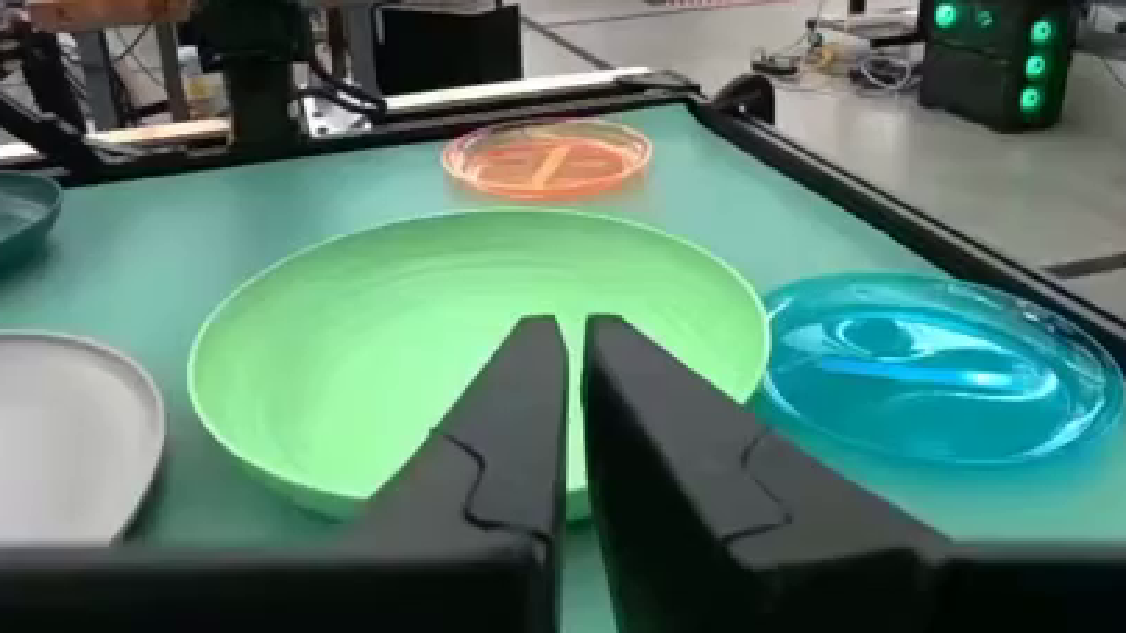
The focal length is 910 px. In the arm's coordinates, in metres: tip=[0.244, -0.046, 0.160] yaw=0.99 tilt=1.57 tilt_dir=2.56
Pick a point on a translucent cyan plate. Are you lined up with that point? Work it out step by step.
Translucent cyan plate: at (923, 366)
Going straight down, the gripper lands: below the picture
Gap right in the picture ~ 0.172 m
Gap up in the picture ~ 0.259 m
Picture right, in the arm's axes = (cos(yaw), sin(yaw)) = (cos(0.99), sin(0.99)) = (0.549, 0.836)
Picture up, in the arm's axes = (-sin(yaw), cos(yaw)) = (-0.836, 0.549)
Move = gap right * picture right + gap up * picture up = 0.172 * (0.549, 0.836) + 0.259 * (-0.836, 0.549) = (-0.122, 0.286) m
Target = tip + move = (0.244, -0.046) + (-0.122, 0.286) = (0.122, 0.240) m
Distance to move = sqrt((-0.122)**2 + 0.286**2) = 0.311 m
Lined up (within 0.02 m)? 0.311 >= 0.02, so no
